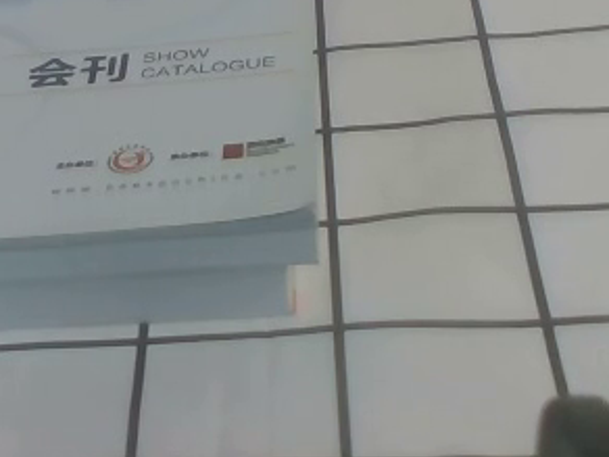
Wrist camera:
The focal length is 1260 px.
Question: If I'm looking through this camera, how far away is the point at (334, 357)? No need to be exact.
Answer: 0.31 metres

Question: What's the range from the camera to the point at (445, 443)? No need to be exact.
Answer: 0.29 metres

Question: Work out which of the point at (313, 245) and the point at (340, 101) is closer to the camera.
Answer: the point at (313, 245)

